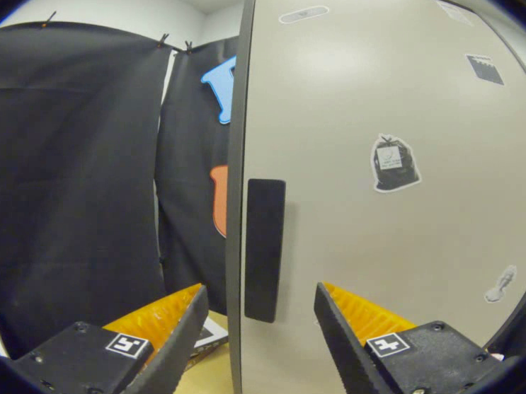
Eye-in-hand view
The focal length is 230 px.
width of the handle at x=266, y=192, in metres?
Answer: 0.027 metres.
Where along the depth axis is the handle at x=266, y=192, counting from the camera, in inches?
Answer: 6.5 inches.
